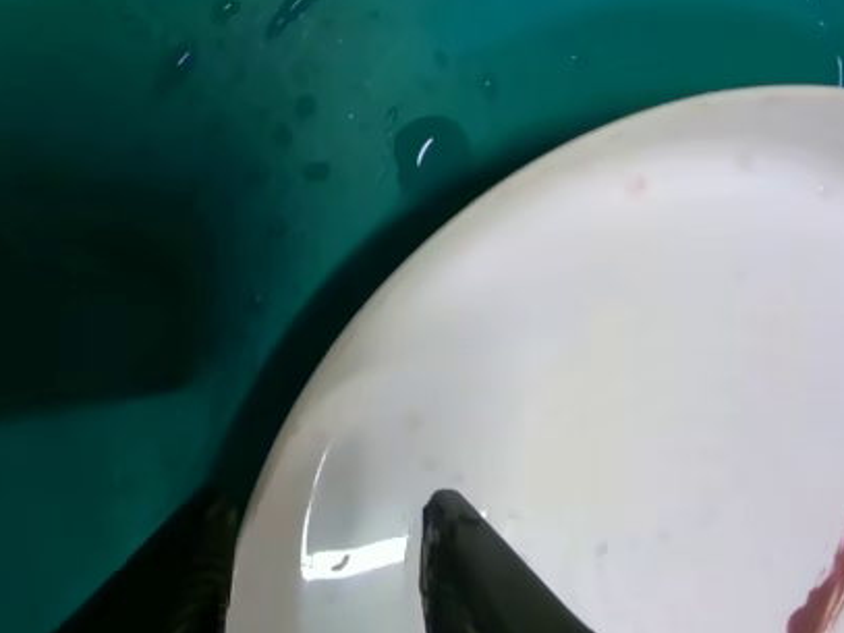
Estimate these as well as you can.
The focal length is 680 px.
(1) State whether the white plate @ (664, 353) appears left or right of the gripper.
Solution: Pretty sure it's right.
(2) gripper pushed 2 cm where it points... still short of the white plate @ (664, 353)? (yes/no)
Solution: Yes
